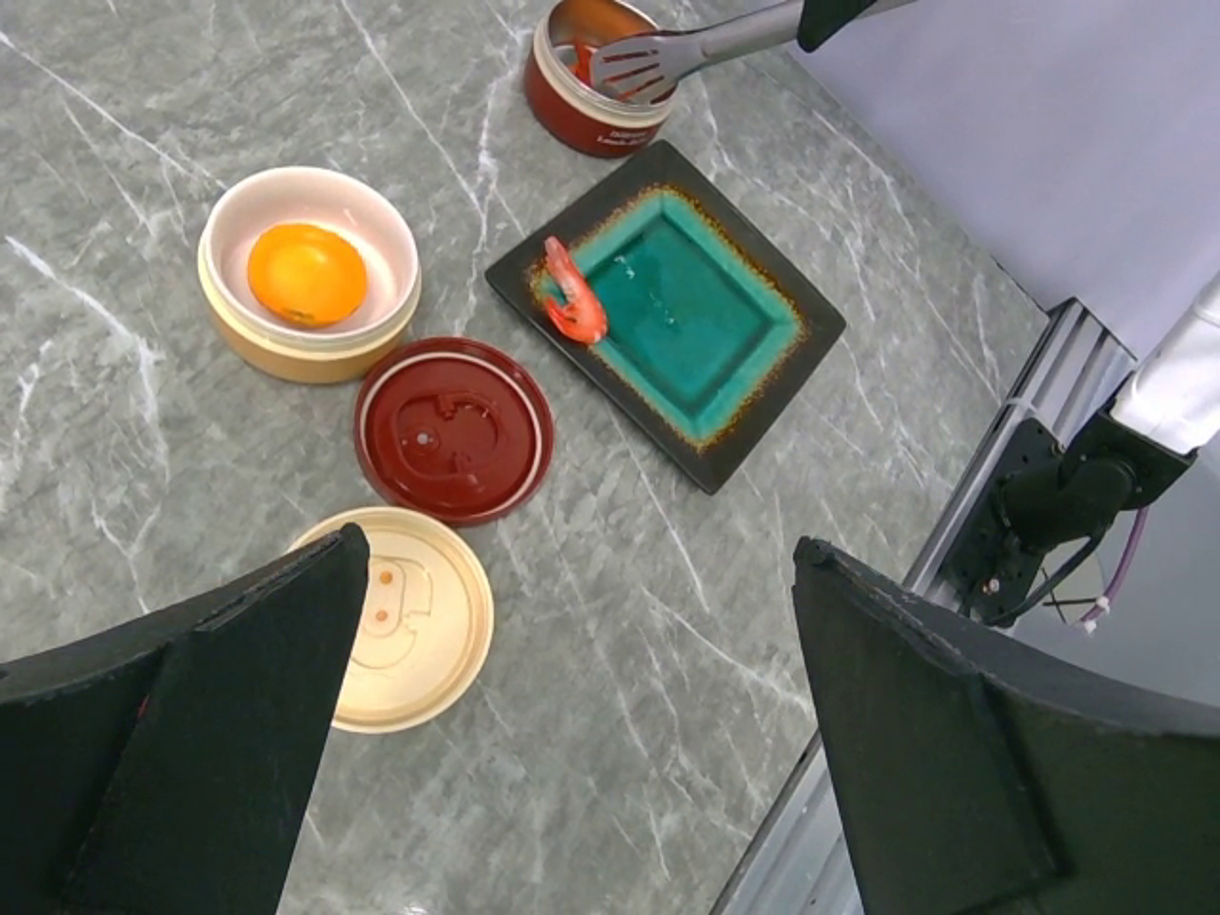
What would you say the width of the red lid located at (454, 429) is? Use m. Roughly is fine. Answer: 0.12 m
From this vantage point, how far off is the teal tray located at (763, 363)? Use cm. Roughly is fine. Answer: 55 cm
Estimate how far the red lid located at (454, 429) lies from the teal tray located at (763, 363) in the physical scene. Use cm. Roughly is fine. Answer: 24 cm
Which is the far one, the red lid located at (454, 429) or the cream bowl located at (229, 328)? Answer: the red lid
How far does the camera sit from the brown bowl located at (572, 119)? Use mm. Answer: 545 mm
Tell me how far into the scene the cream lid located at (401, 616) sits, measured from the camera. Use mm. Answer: 403 mm
